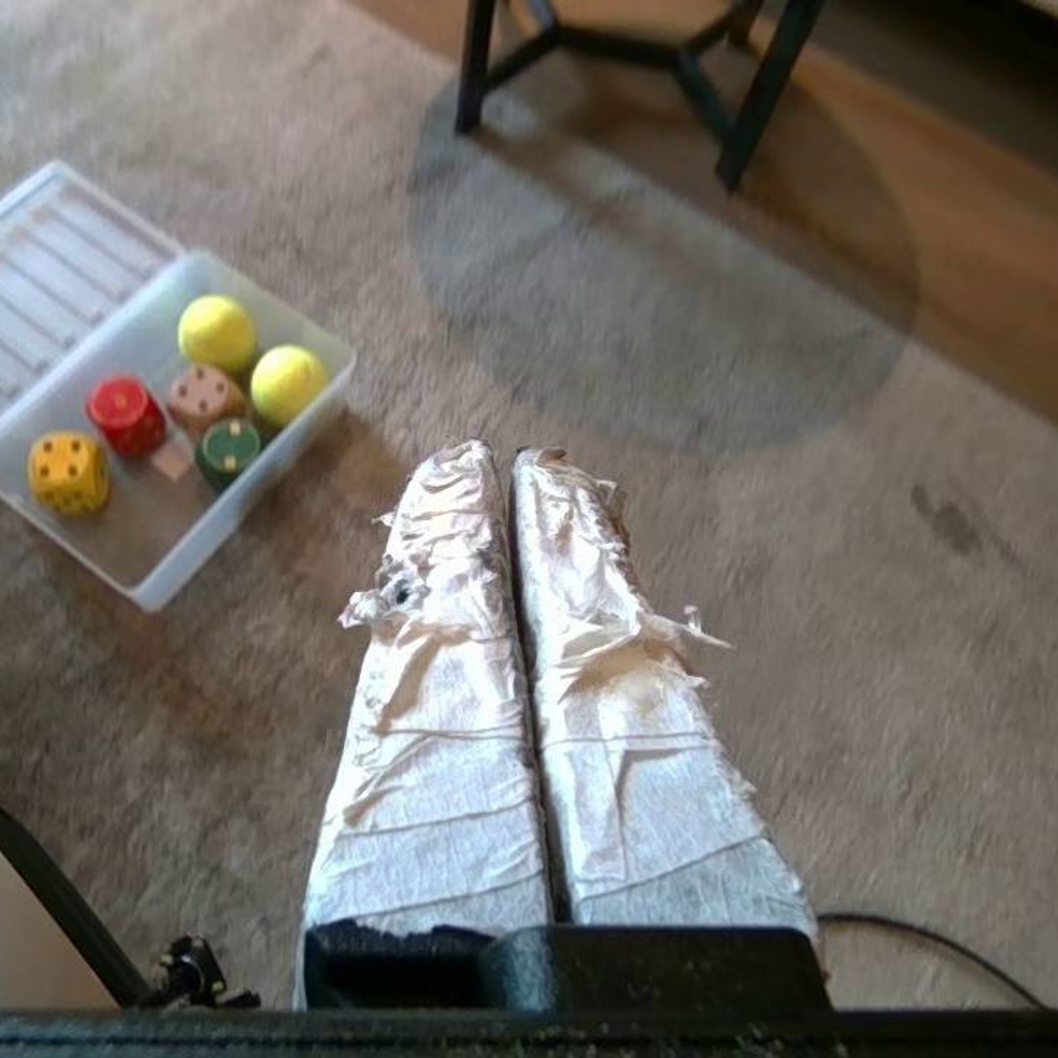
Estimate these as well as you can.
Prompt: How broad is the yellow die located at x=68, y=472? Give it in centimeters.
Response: That'd be about 6.2 cm.

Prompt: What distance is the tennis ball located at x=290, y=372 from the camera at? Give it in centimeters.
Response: About 78.7 cm from the camera.

